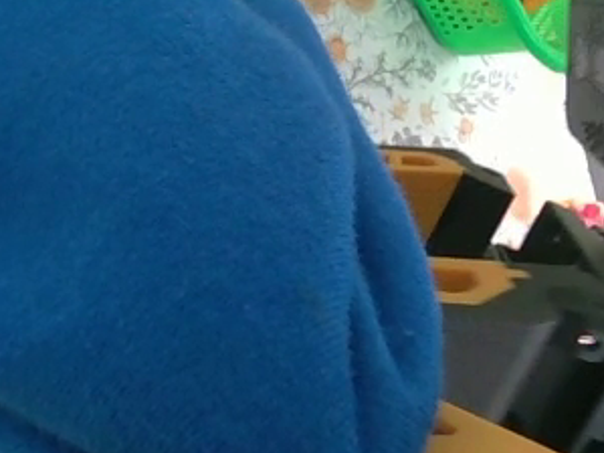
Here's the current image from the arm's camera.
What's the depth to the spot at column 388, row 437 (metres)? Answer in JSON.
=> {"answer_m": 0.070}
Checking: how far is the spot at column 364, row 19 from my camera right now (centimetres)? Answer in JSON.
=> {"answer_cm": 53.9}
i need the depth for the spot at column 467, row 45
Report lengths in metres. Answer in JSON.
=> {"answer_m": 0.565}
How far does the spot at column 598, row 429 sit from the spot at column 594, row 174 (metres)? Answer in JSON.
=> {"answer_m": 0.644}
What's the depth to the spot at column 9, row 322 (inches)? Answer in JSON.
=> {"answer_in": 2.9}
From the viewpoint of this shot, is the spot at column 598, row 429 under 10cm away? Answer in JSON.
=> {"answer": false}
